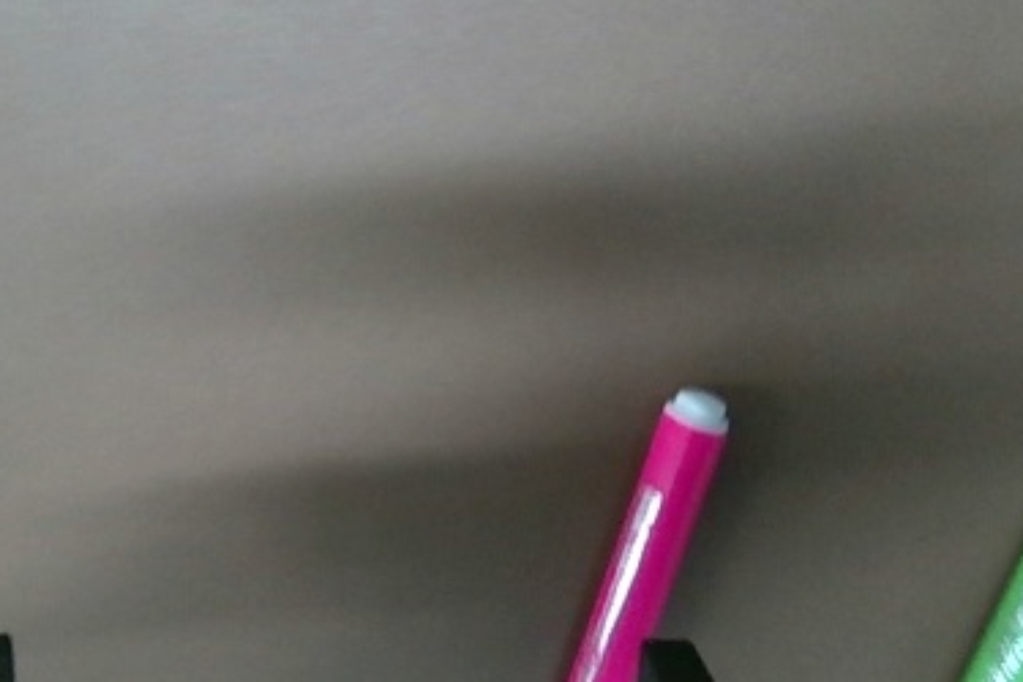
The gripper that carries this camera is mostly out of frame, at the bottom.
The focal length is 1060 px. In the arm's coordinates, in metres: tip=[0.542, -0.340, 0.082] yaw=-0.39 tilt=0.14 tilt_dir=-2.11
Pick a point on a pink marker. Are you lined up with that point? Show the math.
Pink marker: pixel (694, 421)
Going straight down, the gripper lands at: (359, 440)
Gap right in the picture ≈ 0.077 m
Gap up in the picture ≈ 0.008 m
Picture right, in the arm's axes = (cos(yaw), sin(yaw)) = (cos(-0.39), sin(-0.39)) = (0.925, -0.380)
Picture up, in the arm's axes = (-sin(yaw), cos(yaw)) = (0.380, 0.925)
Move = gap right · picture right + gap up · picture up = 0.077 · (0.925, -0.380) + 0.008 · (0.380, 0.925) = (0.074, -0.022) m
New position = tip + move = (0.542, -0.340) + (0.074, -0.022) = (0.616, -0.362) m
Length of the move = √(0.074² + (-0.022)²) = 0.077 m
Lined up (within 0.02 m)? 0.077 ≥ 0.02, so no
